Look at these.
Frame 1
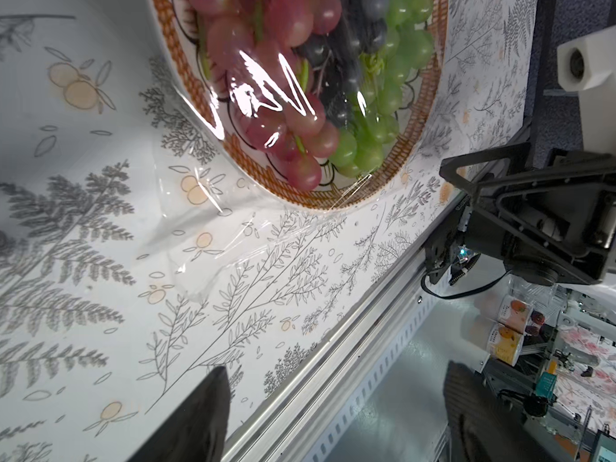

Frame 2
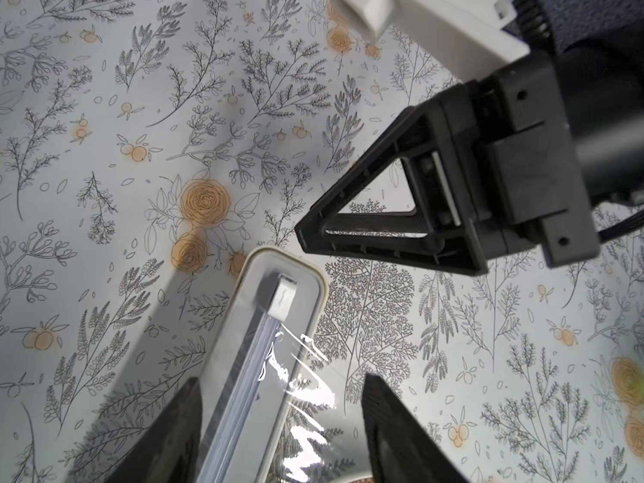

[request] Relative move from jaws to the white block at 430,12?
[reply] right 5.9 cm / up 10.6 cm / forward 7.6 cm
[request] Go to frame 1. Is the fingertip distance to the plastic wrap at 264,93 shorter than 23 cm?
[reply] yes
